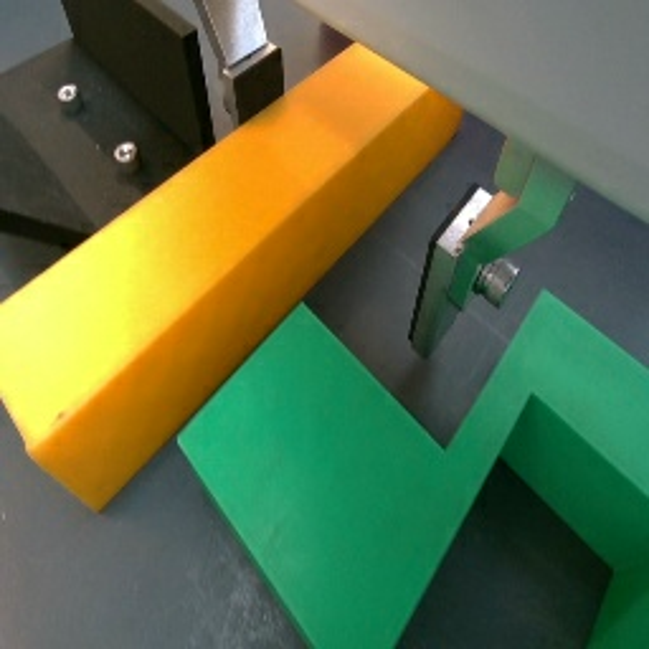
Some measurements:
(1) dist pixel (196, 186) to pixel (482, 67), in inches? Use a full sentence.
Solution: The 3D distance between pixel (196, 186) and pixel (482, 67) comes to 3.6 in.
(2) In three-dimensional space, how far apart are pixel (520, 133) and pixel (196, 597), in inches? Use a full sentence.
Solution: Pixel (520, 133) and pixel (196, 597) sit about 4.5 in from each other.
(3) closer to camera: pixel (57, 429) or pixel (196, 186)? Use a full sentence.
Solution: Out of pixel (57, 429) and pixel (196, 186), closest to the camera is pixel (57, 429).
